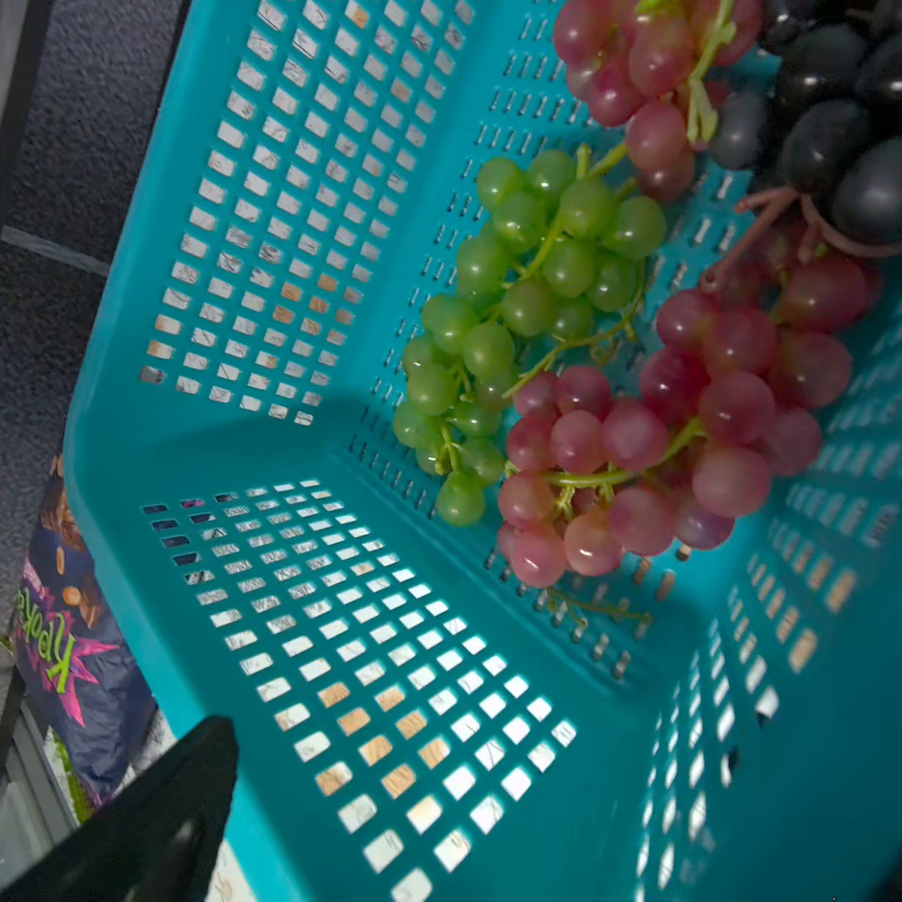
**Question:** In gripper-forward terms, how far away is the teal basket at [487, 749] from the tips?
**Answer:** 32 millimetres

